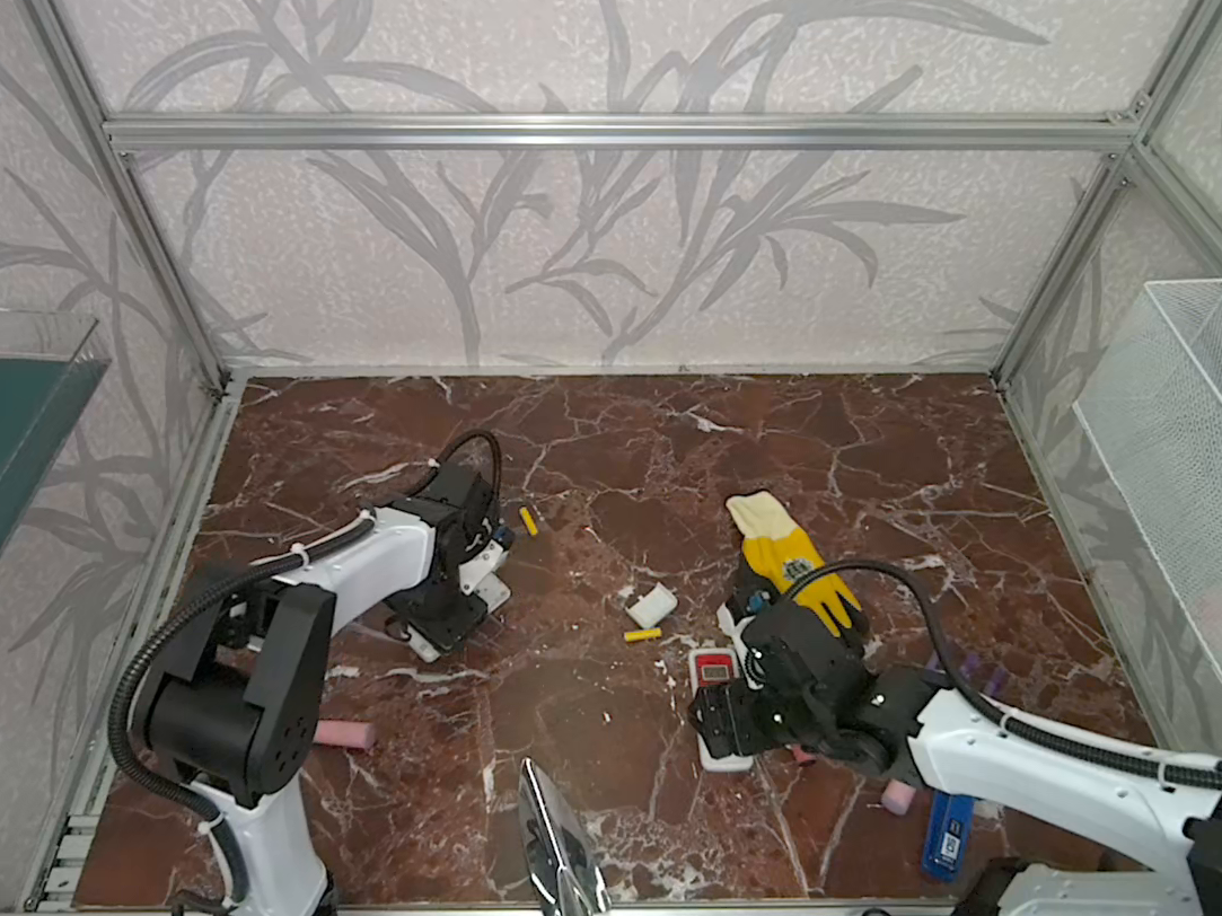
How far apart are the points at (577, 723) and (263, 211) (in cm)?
75.2
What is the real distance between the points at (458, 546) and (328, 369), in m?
0.64
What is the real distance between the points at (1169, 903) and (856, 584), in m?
0.51
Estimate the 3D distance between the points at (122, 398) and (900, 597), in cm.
100.6
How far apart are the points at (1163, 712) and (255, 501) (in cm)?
114.1
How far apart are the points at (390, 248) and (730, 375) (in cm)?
52.4
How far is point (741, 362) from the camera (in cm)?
128.6
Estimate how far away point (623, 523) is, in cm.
108.6
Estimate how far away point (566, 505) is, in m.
1.10
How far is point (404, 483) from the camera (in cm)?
112.2
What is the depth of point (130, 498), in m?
1.08
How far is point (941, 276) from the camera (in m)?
1.18
